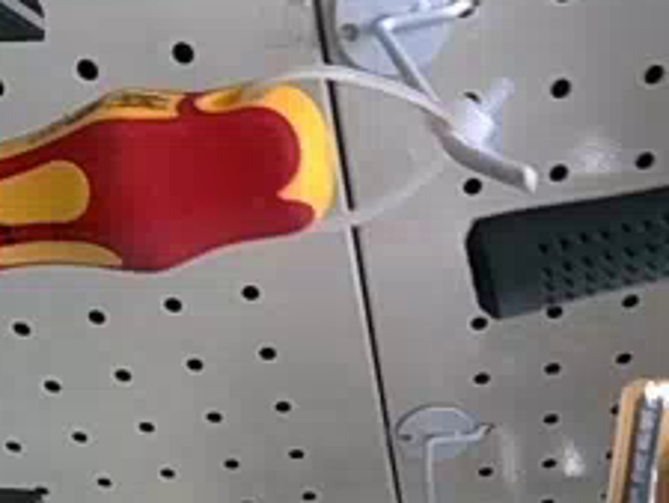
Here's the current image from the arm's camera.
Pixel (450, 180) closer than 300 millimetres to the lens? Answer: Yes.
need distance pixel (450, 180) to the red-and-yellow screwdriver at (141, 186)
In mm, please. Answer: About 130 millimetres.
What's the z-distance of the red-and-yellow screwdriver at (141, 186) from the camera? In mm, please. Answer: About 107 millimetres.
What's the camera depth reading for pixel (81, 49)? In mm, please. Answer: About 191 millimetres.
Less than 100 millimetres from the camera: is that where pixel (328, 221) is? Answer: No.
